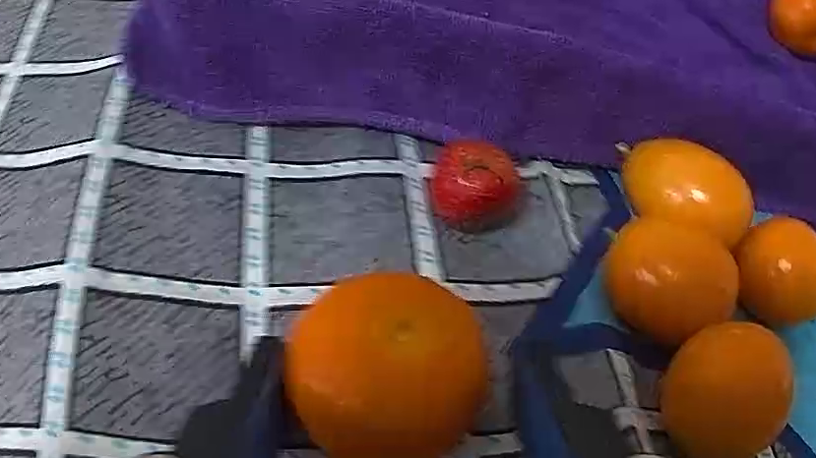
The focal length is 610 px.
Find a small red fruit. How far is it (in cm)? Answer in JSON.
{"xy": [478, 186], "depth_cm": 14.7}
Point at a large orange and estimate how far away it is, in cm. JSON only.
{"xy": [386, 363], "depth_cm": 10.0}
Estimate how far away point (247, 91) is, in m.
0.162
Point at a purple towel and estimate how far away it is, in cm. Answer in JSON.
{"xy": [615, 17], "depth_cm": 24.1}
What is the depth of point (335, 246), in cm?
14.7
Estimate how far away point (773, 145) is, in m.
0.168
